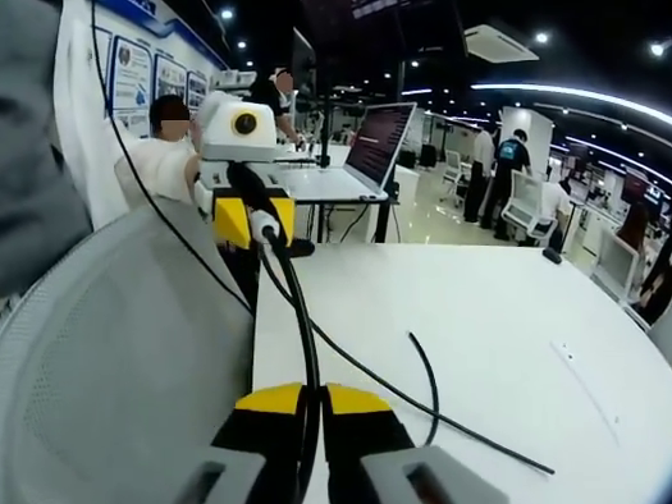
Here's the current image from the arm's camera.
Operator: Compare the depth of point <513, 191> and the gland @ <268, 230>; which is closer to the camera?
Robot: The gland @ <268, 230>
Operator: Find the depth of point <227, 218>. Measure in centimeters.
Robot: ~18.9 cm
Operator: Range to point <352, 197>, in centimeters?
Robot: ~61.4 cm
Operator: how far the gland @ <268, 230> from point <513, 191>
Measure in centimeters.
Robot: ~296.2 cm
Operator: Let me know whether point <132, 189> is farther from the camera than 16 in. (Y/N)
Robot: N
